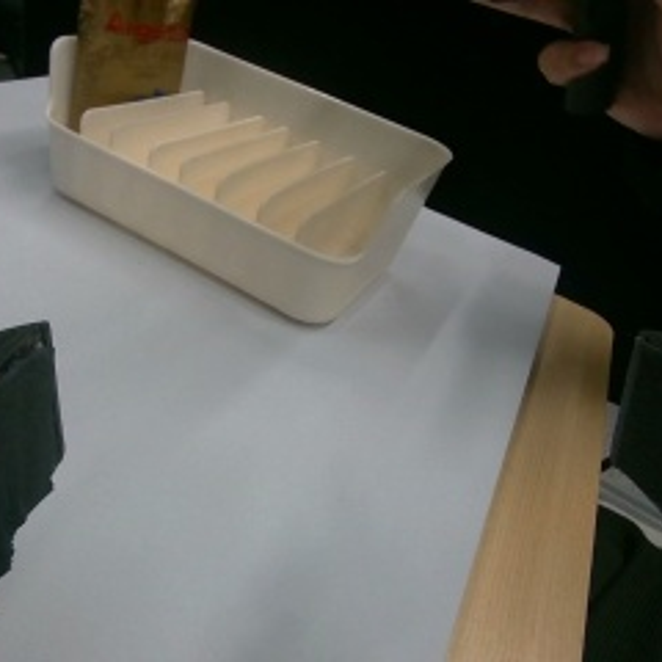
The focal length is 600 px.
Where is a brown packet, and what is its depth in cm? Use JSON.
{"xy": [133, 31], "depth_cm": 37.5}
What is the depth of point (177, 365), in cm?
29.1
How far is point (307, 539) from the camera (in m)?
0.23
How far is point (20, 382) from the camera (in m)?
0.07
